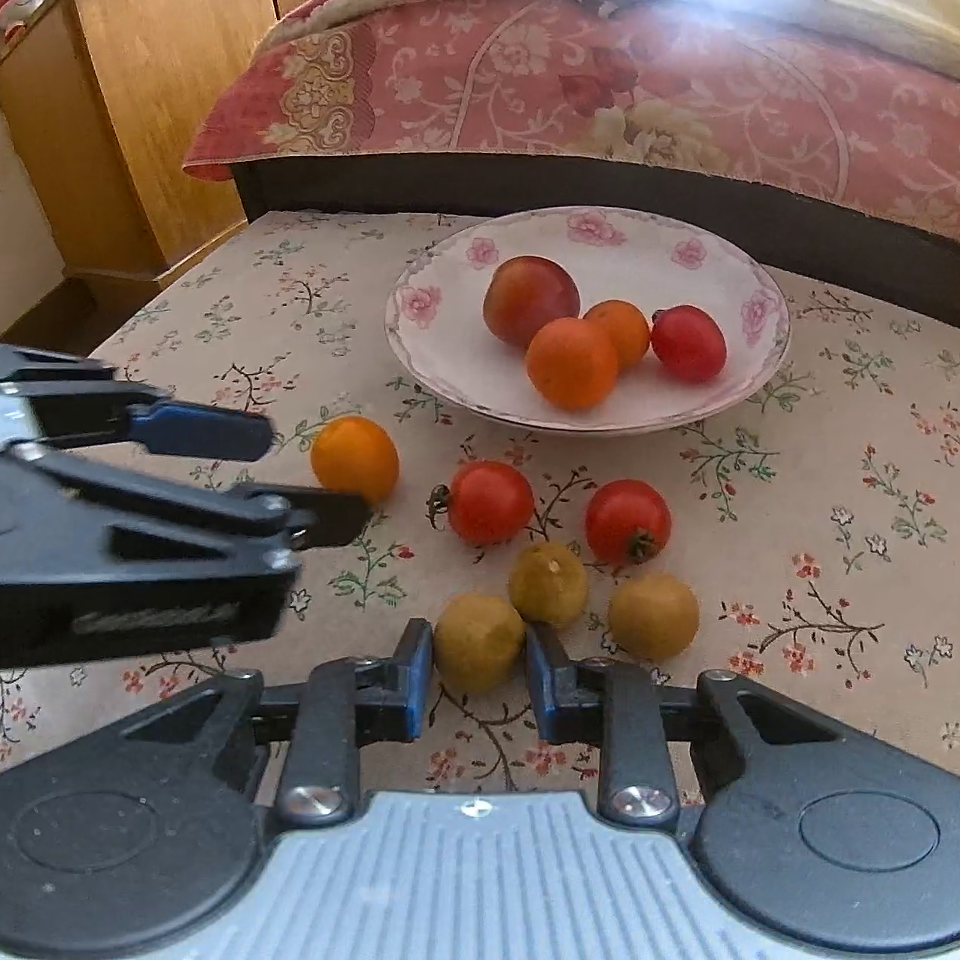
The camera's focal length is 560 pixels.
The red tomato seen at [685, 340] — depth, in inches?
around 8.2 in
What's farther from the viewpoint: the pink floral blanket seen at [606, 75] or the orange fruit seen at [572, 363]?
the pink floral blanket
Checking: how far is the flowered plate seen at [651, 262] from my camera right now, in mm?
around 272 mm
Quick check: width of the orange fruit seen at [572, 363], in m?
around 0.036 m
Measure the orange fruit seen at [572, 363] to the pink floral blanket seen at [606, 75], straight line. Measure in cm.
around 21.2 cm
